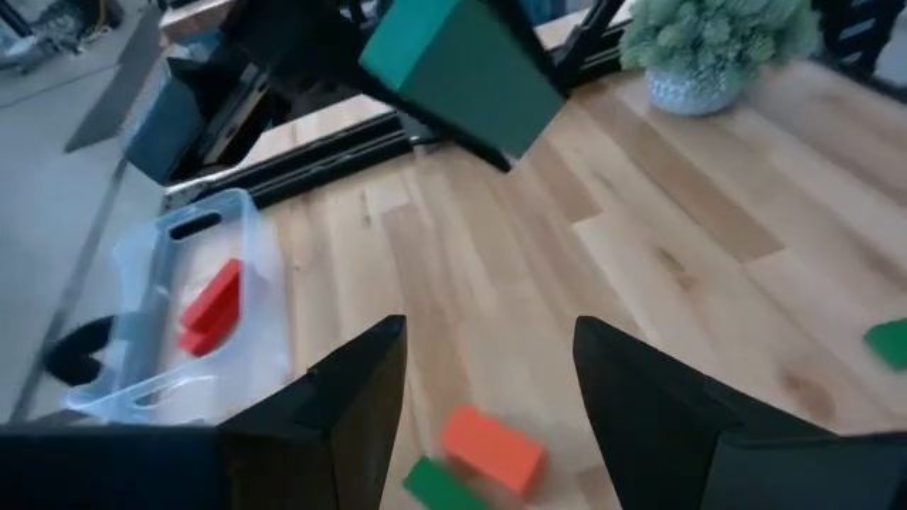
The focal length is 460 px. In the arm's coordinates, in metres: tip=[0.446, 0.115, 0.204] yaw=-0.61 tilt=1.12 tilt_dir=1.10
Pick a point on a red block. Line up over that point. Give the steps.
Red block: at (479, 444)
Where the gripper would land: below the picture
Offset right in the picture ~ -0.049 m
Offset up in the picture ~ 0.046 m
Picture right, in the arm's axes = (cos(yaw), sin(yaw)) = (cos(-0.61), sin(-0.61)) = (0.820, -0.573)
Picture up, in the arm's axes = (-sin(yaw), cos(yaw)) = (0.573, 0.820)
Move = offset right * picture right + offset up * picture up = -0.049 * (0.820, -0.573) + 0.046 * (0.573, 0.820) = (-0.014, 0.066) m
Goal = tip + move = (0.446, 0.115) + (-0.014, 0.066) = (0.432, 0.181) m
Distance to move = sqrt((-0.014)**2 + 0.066**2) = 0.067 m
Lined up before moving (within 0.02 m)? 0.067 >= 0.02, so no
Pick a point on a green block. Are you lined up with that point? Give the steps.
Green block: at (430, 482)
Where the gripper would land: below the picture
Offset right in the picture ~ -0.086 m
Offset up in the picture ~ 0.032 m
Picture right, in the arm's axes = (cos(yaw), sin(yaw)) = (cos(-0.61), sin(-0.61)) = (0.820, -0.573)
Picture up, in the arm's axes = (-sin(yaw), cos(yaw)) = (0.573, 0.820)
Move = offset right * picture right + offset up * picture up = -0.086 * (0.820, -0.573) + 0.032 * (0.573, 0.820) = (-0.052, 0.076) m
Goal = tip + move = (0.446, 0.115) + (-0.052, 0.076) = (0.394, 0.191) m
Distance to move = sqrt((-0.052)**2 + 0.076**2) = 0.092 m
Lined up (within 0.02 m)? 0.092 >= 0.02, so no
